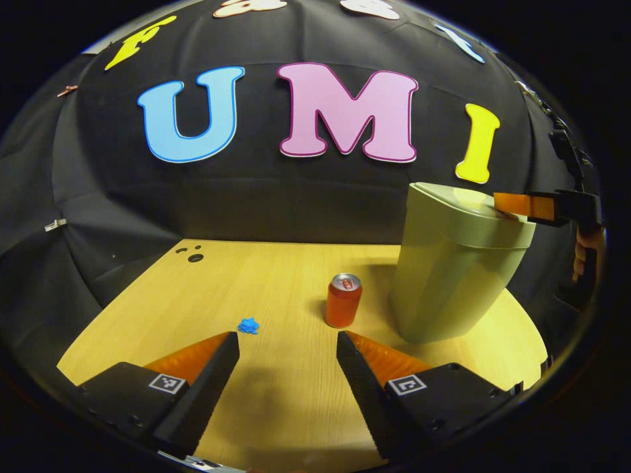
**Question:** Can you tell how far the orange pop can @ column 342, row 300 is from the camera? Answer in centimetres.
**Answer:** 35.2 cm

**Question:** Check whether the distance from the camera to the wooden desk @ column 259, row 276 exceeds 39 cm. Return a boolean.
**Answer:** true

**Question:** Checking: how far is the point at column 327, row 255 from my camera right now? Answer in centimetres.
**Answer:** 64.8 cm

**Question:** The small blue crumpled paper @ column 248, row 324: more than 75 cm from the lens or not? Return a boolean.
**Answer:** false

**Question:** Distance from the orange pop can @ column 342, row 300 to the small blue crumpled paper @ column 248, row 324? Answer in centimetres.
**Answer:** 19.2 cm

